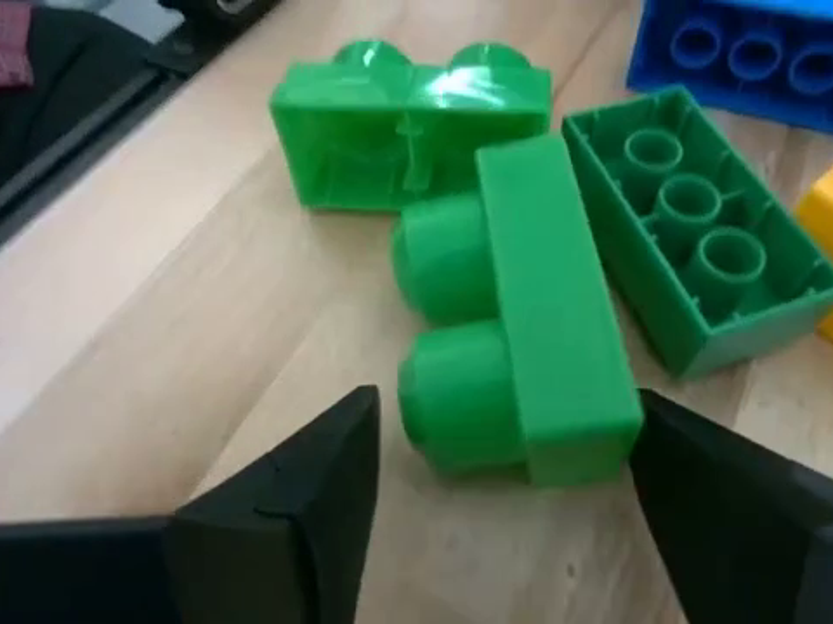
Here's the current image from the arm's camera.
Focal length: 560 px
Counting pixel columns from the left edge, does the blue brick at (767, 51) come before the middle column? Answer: no
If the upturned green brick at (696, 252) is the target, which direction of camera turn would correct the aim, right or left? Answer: right
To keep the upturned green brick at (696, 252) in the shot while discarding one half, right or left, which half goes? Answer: left
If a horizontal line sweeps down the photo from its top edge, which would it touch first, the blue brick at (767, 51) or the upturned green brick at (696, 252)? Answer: the blue brick
